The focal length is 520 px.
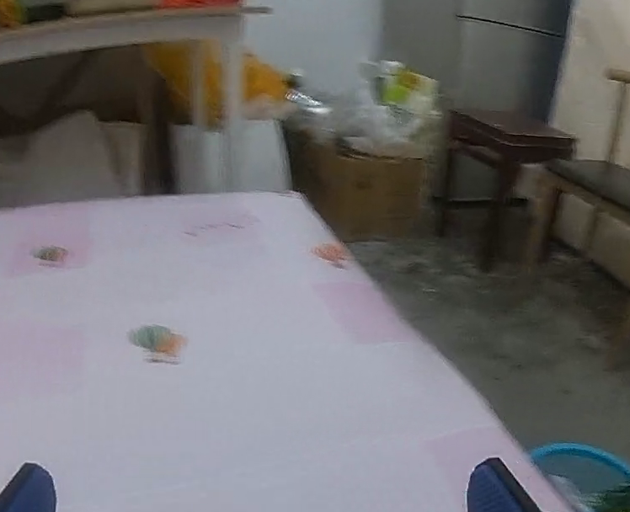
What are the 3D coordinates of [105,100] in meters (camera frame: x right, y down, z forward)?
(-0.704, -0.558, 1.641)

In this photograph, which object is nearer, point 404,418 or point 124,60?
point 404,418

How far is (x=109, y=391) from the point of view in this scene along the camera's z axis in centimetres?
31.9

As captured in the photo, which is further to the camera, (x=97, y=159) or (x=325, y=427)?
(x=97, y=159)

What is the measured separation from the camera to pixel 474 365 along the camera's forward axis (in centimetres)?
113.3

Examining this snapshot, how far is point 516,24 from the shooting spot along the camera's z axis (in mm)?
1726

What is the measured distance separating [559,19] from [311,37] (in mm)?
1060

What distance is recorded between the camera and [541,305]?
1.397 metres

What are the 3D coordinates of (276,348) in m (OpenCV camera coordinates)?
(-0.028, 0.068, 0.377)

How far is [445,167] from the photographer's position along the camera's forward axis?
1.655 m

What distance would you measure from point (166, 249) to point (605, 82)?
167.5 centimetres

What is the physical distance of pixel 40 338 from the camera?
1.203 feet

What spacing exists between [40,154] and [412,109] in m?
1.268

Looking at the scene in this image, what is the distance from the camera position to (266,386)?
338 millimetres

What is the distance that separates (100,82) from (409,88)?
3.667 feet

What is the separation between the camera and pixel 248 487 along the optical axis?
259 mm

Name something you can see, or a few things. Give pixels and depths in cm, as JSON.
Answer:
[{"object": "pink table", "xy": [126, 397], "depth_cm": 31.6}, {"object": "dark stool", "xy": [505, 144], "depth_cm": 137.0}, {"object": "cluttered side table", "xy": [8, 43], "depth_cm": 68.2}]

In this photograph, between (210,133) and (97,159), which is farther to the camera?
(210,133)
